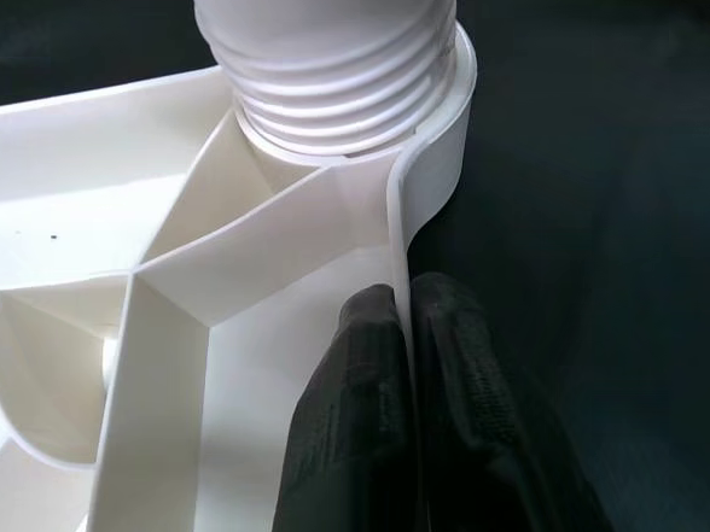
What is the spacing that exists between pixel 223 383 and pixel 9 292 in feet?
0.199

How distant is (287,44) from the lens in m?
0.091

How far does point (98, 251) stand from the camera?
0.175 meters

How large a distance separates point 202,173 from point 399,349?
0.302 feet

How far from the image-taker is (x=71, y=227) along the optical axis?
0.185m

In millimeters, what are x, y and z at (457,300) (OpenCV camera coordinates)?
(16, 5, 75)

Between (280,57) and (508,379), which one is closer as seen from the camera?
(508,379)

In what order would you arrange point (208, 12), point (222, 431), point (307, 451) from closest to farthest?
point (307, 451) < point (208, 12) < point (222, 431)

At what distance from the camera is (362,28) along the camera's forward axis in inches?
3.44

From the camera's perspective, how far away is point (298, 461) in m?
0.060

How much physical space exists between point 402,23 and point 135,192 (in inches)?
5.25

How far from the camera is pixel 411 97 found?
102mm

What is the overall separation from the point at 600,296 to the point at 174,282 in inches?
4.18

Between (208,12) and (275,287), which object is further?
(275,287)

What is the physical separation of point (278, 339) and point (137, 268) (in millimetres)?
41

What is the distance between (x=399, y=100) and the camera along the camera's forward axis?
0.334ft

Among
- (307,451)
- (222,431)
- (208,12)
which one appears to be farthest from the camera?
(222,431)

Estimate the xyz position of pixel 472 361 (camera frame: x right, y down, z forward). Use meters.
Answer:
(0.015, 0.013, 0.064)

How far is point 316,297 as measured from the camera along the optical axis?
138mm

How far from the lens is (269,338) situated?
0.137 metres

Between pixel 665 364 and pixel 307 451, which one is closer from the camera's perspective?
pixel 307 451

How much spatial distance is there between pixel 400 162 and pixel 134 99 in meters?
0.097

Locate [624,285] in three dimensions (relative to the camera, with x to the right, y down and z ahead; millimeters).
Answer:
(66, 5, 119)
